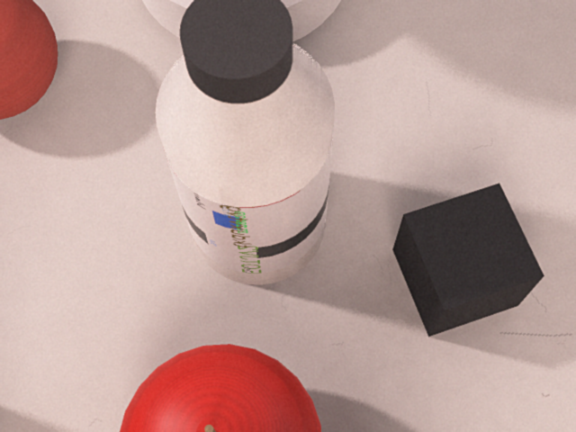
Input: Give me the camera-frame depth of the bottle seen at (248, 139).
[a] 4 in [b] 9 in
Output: b
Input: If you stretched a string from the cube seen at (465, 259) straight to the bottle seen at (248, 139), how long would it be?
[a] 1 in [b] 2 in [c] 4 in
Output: c
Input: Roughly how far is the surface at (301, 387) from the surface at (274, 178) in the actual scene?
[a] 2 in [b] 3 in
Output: b
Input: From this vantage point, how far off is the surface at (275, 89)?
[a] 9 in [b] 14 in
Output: a
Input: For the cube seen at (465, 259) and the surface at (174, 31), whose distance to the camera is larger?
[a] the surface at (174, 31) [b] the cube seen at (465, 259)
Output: a
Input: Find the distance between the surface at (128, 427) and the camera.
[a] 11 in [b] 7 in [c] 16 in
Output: a
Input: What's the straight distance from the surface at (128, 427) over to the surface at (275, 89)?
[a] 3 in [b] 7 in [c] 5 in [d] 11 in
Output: c
